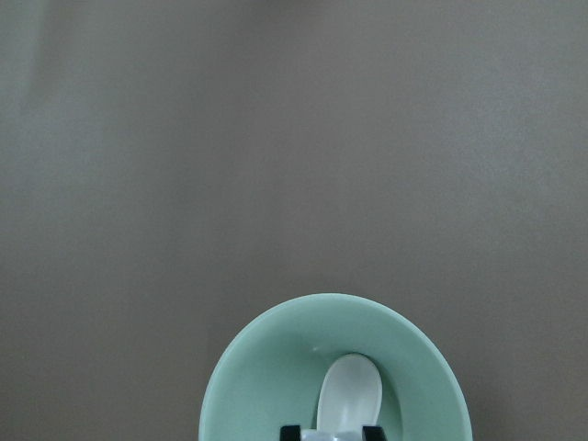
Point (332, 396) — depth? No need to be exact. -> 10 inches
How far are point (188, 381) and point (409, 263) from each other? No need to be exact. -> 7 inches
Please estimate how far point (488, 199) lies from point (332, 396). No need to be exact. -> 7 inches
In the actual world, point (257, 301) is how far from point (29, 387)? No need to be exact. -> 7 inches
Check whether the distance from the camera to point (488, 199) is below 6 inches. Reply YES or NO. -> NO
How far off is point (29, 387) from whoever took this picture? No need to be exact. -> 12 inches
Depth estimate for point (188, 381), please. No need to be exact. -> 11 inches
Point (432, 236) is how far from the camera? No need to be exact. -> 12 inches
